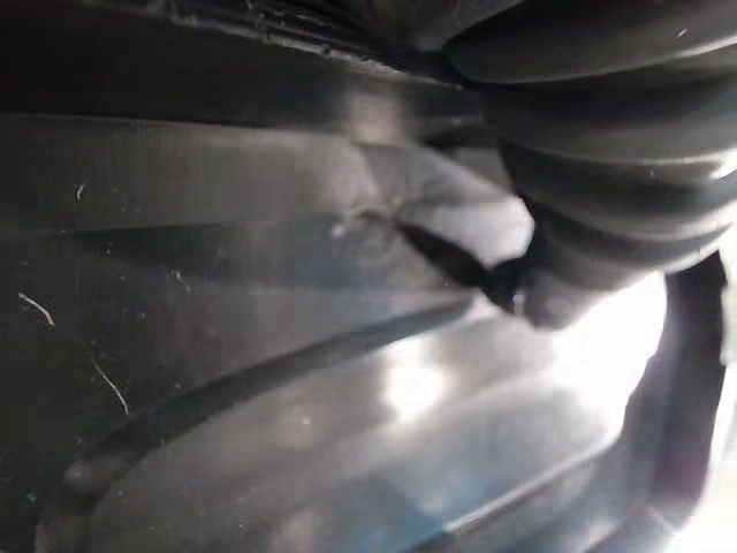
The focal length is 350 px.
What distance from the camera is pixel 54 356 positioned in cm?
9.2

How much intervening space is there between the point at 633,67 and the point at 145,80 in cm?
8.9

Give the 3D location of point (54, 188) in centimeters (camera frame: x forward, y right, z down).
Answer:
(8.5, -7.9, -2.4)

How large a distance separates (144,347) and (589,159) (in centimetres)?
11.9

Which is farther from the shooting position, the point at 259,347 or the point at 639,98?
the point at 259,347

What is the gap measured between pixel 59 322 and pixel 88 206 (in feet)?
0.101

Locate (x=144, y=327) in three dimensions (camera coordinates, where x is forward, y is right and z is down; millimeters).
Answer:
(100, -67, 11)

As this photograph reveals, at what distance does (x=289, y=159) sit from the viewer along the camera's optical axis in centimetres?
10.7

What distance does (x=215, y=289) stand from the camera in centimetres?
10.7

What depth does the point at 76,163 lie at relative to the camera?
0.281 ft

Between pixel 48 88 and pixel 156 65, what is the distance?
25mm

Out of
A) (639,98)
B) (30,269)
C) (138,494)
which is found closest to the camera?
(639,98)

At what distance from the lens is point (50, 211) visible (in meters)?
0.085

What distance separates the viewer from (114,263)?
94 millimetres

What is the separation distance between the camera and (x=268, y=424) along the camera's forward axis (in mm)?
123

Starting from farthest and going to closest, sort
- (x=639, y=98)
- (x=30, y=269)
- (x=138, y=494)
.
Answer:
(x=138, y=494), (x=30, y=269), (x=639, y=98)

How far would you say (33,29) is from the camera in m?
0.055

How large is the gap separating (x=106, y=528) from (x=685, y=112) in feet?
0.553

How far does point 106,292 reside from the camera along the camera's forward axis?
94mm

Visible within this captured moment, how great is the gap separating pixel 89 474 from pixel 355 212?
11.1 centimetres

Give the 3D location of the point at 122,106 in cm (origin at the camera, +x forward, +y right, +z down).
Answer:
(8.3, -6.1, -4.3)

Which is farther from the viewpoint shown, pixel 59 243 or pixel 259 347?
pixel 259 347

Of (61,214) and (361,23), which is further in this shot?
(61,214)
